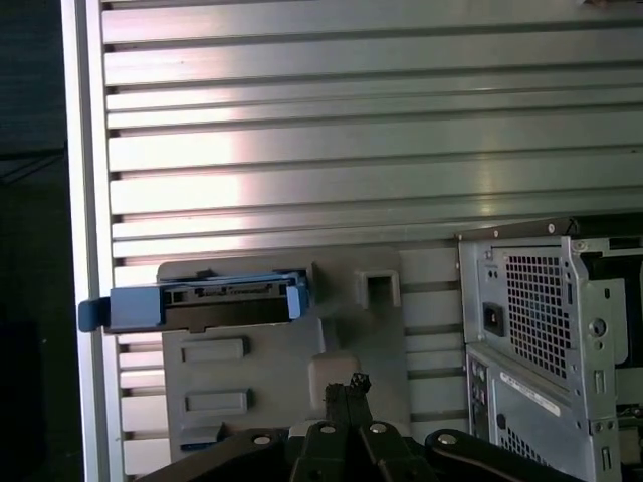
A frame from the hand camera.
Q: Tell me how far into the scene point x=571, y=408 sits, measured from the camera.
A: 20.7 centimetres
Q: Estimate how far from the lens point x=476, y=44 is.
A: 37.0 centimetres
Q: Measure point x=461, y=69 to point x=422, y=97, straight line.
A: 4.6 centimetres
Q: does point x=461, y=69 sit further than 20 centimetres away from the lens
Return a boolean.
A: true
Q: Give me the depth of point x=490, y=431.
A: 31.0 centimetres
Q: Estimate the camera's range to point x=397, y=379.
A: 36.0 centimetres
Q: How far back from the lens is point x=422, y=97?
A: 36.9 centimetres
